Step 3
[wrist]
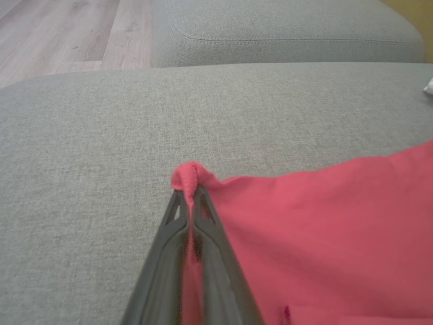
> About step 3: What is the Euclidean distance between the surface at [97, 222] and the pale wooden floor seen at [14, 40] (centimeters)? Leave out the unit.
148.6
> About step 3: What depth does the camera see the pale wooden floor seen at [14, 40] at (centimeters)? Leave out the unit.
101.1
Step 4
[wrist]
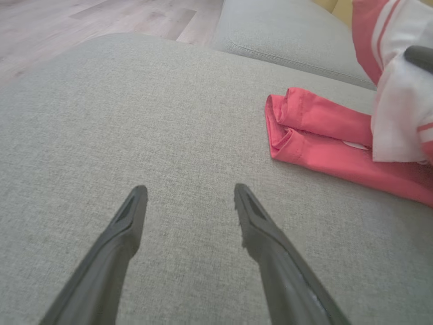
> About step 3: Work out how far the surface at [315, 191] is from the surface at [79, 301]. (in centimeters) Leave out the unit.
13.9
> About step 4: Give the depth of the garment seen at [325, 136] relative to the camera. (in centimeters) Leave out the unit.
23.1
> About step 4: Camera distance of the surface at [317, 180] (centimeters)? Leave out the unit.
20.3
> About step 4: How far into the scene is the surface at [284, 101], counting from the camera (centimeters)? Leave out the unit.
23.3
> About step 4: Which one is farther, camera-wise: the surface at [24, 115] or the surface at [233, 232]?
surface at [24, 115]
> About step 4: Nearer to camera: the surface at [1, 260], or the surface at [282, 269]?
surface at [282, 269]
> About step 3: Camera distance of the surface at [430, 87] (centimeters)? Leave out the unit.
22.8
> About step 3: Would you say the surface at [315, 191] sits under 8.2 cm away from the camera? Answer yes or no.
no
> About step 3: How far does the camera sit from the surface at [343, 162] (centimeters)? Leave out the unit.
15.7
